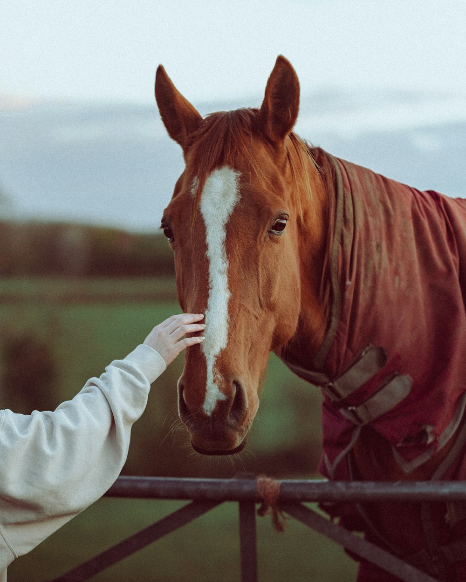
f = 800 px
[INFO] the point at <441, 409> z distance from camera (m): 1.49
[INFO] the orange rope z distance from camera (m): 1.48
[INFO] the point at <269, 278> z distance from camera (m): 1.42
